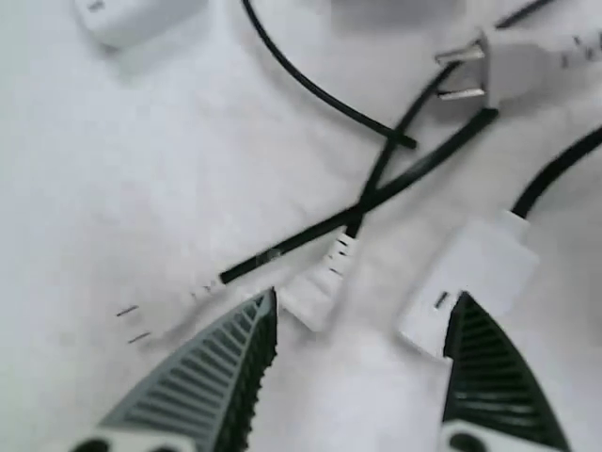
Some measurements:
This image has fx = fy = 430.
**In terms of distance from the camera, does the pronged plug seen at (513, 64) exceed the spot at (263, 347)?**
yep

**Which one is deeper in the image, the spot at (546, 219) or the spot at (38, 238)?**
the spot at (38, 238)

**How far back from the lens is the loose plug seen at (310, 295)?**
157 mm

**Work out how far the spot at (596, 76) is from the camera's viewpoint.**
135 mm

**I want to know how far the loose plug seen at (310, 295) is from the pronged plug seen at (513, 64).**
102 mm

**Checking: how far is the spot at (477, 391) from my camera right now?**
90 mm

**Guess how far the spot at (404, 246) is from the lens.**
154 mm

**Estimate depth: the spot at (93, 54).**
160 mm

